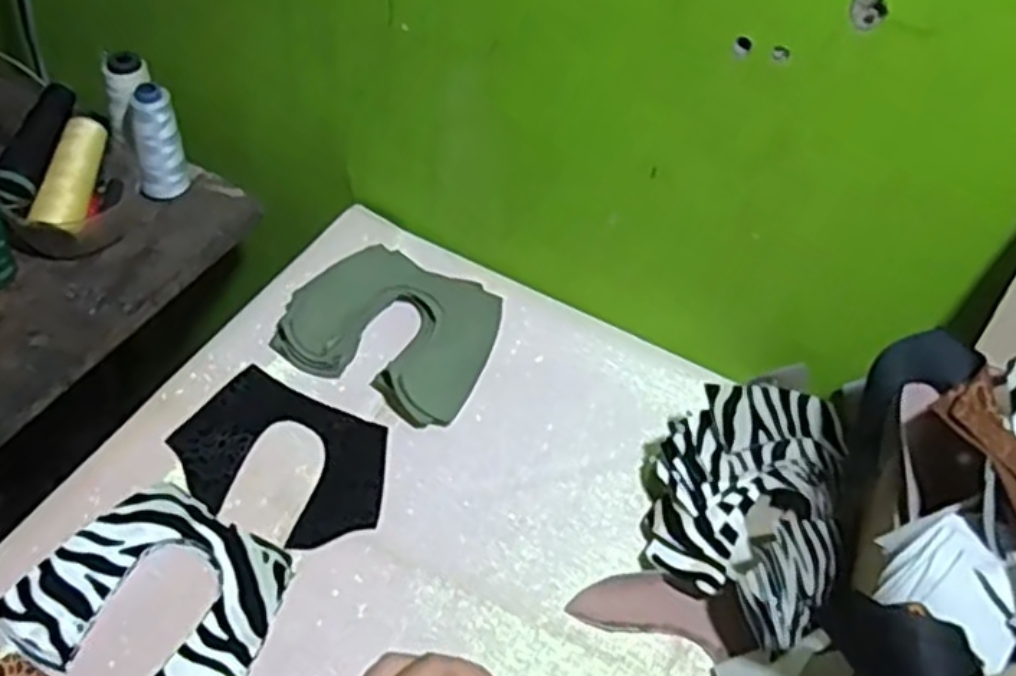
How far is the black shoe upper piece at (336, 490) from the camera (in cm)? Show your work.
Edges: (174, 431), (376, 525)
Real size: about 16.7 cm
Size in the image = sqrt((376 - 174)^2 + (525 - 431)^2) = 223 px
Focal length: about 860 px
Distance from the camera = focal length * real size / size in the image = 860 * 16.7 / 223 = 64.4 cm
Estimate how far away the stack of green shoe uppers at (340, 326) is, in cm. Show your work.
Edges: (294, 292), (478, 380)
Real size: about 17.3 cm
Size in the image = sqrt((478 - 294)^2 + (380 - 292)^2) = 204 px
Distance from the camera = focal length * real size / size in the image = 860 * 17.3 / 204 = 72.9 cm
